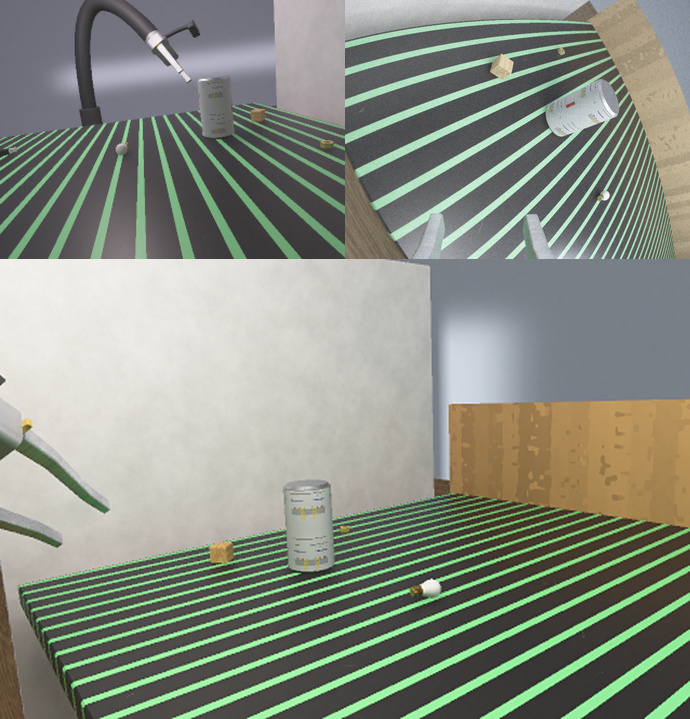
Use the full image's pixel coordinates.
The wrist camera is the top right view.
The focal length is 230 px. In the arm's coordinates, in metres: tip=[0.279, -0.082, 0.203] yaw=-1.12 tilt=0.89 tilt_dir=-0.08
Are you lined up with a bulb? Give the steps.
Bulb: pixel (603, 196)
Spot straight below the gripper: (427, 216)
Gap right in the picture ≈ 0.363 m
Gap up in the picture ≈ 0.027 m
Picture right, in the arm's axes = (cos(yaw), sin(yaw)) = (cos(-1.12), sin(-1.12)) = (0.436, -0.900)
Picture up, in the arm's axes = (-sin(yaw), cos(yaw)) = (0.900, 0.436)
Move = gap right × picture right + gap up × picture up = 0.363 × (0.436, -0.900) + 0.027 × (0.900, 0.436) = (0.183, -0.315) m
Goal = tip + move = (0.279, -0.082) + (0.183, -0.315) = (0.462, -0.397) m
Length of the move = √(0.183² + (-0.315)²) = 0.364 m
Lined up (within 0.02 m)? 0.364 ≥ 0.02, so no
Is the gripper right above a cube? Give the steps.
Cube: pixel (501, 67)
Spot straight below the gripper: (427, 216)
Gap right in the picture ≈ 0.091 m
Gap up in the picture ≈ 0.219 m
Picture right, in the arm's axes = (cos(yaw), sin(yaw)) = (cos(-1.12), sin(-1.12)) = (0.436, -0.900)
Picture up, in the arm's axes = (-sin(yaw), cos(yaw)) = (0.900, 0.436)
Move = gap right × picture right + gap up × picture up = 0.091 × (0.436, -0.900) + 0.219 × (0.900, 0.436) = (0.237, 0.014) m
Goal = tip + move = (0.279, -0.082) + (0.237, 0.014) = (0.516, -0.068) m
Length of the move = √(0.237² + 0.014²) = 0.237 m
Lined up (within 0.02 m)? 0.237 ≥ 0.02, so no
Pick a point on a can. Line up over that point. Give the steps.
Can: pixel (582, 108)
Spot straight below the gripper: (427, 216)
Gap right in the picture ≈ 0.206 m
Gap up in the picture ≈ 0.158 m
Picture right, in the arm's axes = (cos(yaw), sin(yaw)) = (cos(-1.12), sin(-1.12)) = (0.436, -0.900)
Picture up, in the arm's axes = (-sin(yaw), cos(yaw)) = (0.900, 0.436)
Move = gap right × picture right + gap up × picture up = 0.206 × (0.436, -0.900) + 0.158 × (0.900, 0.436) = (0.232, -0.117) m
Goal = tip + move = (0.279, -0.082) + (0.232, -0.117) = (0.511, -0.199) m
Length of the move = √(0.232² + (-0.117)²) = 0.260 m
Lined up before the move (within 0.02 m)? 0.260 ≥ 0.02, so no
